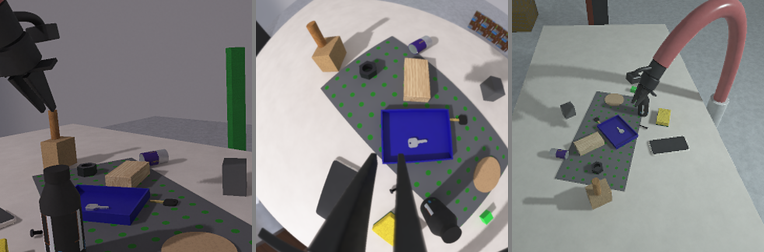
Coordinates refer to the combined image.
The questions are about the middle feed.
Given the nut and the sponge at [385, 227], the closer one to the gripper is the sponge.
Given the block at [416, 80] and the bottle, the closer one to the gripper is the bottle.
